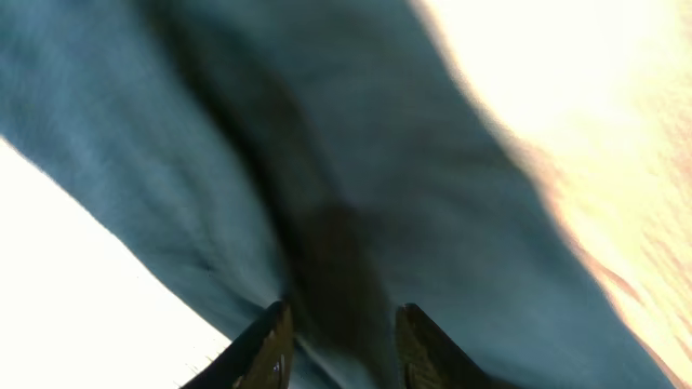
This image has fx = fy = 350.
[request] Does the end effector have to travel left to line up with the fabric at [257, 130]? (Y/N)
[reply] Y
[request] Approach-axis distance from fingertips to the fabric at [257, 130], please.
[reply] 1.7 in
